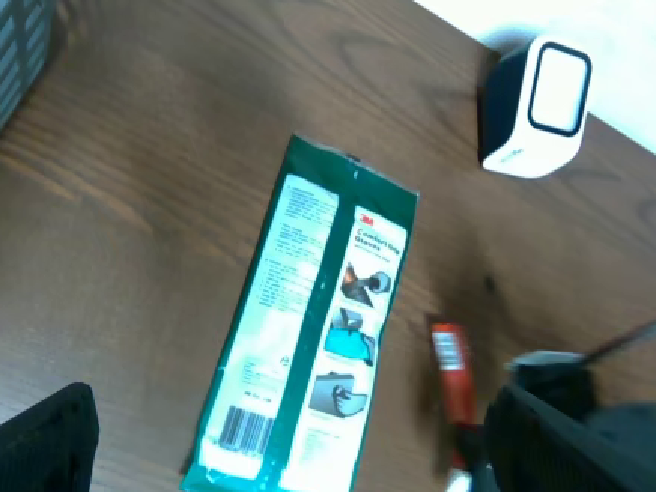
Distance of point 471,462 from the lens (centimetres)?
34.3 cm

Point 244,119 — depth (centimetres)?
42.2 cm

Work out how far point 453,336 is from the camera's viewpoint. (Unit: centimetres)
45.7 cm

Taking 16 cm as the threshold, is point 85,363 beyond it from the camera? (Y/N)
Y

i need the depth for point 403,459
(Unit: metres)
0.433 m

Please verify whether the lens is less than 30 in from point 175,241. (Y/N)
Y

